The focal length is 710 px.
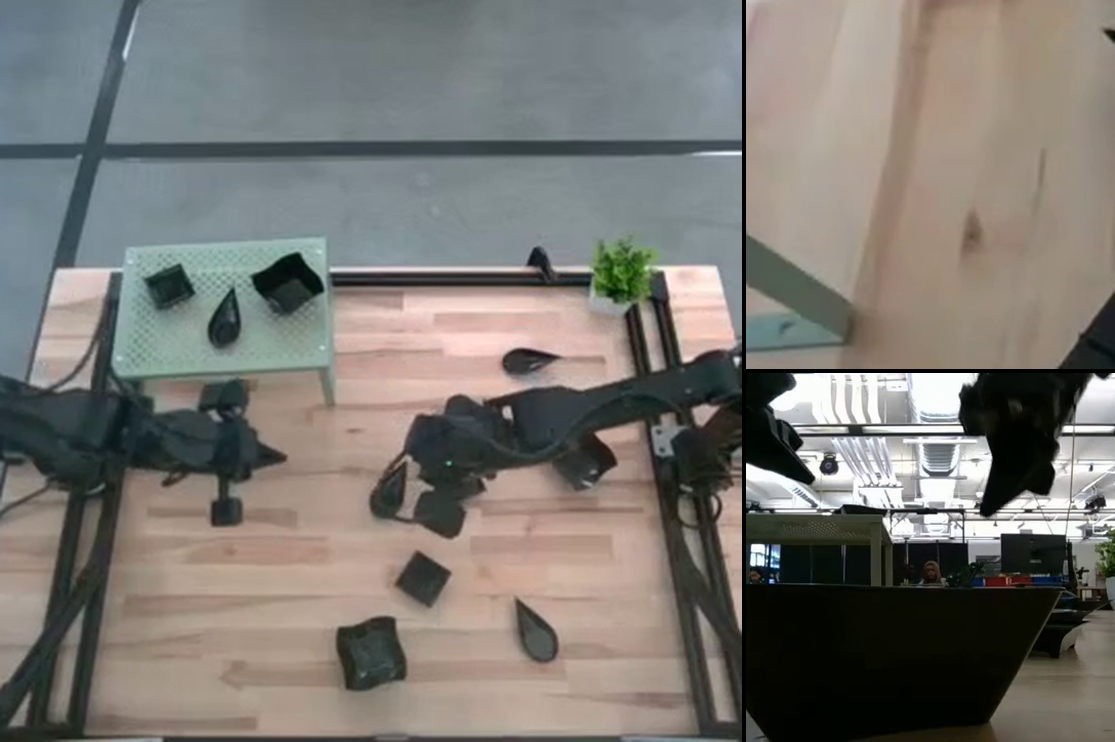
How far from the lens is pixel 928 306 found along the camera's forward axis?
11.60 inches

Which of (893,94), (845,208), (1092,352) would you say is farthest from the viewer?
(893,94)

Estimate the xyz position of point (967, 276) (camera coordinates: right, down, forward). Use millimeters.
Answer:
(16, 37, 295)

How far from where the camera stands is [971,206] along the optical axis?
311mm

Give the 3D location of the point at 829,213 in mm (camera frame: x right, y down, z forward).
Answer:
(-42, 12, 338)

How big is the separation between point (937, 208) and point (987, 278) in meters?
0.04

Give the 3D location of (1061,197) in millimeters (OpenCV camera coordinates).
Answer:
(55, 6, 295)

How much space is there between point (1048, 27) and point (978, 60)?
0.125 ft

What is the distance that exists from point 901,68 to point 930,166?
0.06 m

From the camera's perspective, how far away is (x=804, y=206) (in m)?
0.35

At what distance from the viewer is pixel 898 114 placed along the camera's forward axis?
0.35 metres

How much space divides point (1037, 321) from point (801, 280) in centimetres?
8.6

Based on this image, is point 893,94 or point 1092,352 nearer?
point 1092,352

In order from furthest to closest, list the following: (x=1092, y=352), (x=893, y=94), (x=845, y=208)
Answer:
(x=893, y=94) → (x=845, y=208) → (x=1092, y=352)

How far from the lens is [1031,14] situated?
1.166 ft

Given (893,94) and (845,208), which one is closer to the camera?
(845,208)

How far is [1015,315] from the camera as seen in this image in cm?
27.8

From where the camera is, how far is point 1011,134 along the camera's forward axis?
0.32 metres

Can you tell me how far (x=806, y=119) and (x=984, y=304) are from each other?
0.471 feet

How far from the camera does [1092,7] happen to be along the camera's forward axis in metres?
0.34

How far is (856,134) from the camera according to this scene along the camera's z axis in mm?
356

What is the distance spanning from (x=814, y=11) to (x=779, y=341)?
0.19 m
